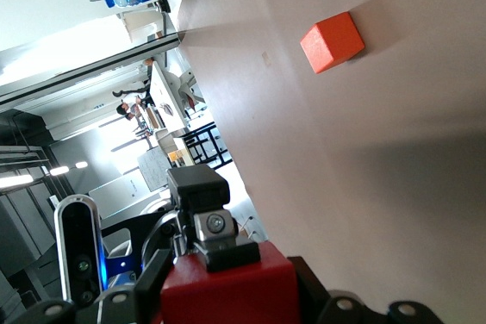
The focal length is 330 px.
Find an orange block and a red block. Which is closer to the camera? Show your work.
Orange block: at (333, 40), depth ≈ 38.8 cm
Red block: at (241, 309), depth ≈ 11.9 cm
Comparison: 11.9 < 38.8
Closer to the camera: red block
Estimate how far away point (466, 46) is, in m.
0.283
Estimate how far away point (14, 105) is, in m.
1.067
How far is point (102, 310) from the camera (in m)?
0.108
